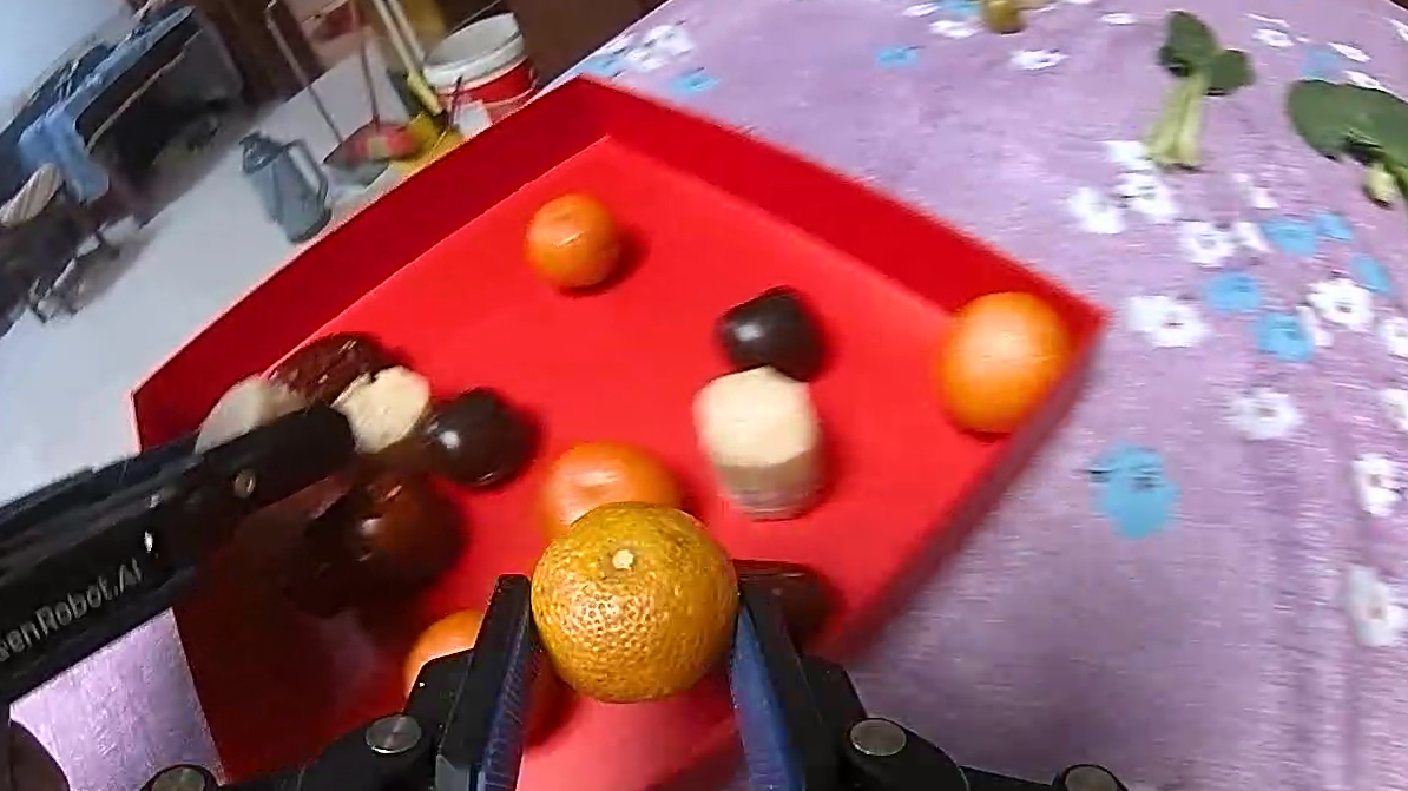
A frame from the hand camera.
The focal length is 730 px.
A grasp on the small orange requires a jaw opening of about 3.3 centimeters.
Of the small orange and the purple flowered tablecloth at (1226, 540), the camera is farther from the purple flowered tablecloth.
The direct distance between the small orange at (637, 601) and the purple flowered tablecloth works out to 15.4 centimeters.
